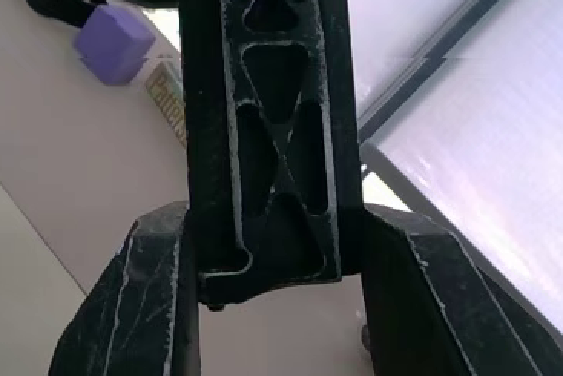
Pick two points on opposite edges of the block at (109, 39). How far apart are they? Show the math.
Actual size ≈ 6.6 cm
Edges: (85, 23), (143, 62)
Size in pixels = √((143 − 85)² + (62 − 23)²) = 70 px
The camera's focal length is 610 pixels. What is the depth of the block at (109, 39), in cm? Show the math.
Distance from the camera = focal length × actual size ÷ size in pixels = 610 × 6.6 ÷ 70 = 57.5 cm
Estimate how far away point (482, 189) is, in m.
0.779
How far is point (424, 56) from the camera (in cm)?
82.2
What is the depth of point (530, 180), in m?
0.758
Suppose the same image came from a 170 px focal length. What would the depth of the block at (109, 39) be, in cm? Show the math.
Distance from the camera = focal length × actual size ÷ size in pixels = 170 × 6.6 ÷ 70 = 16.0 cm
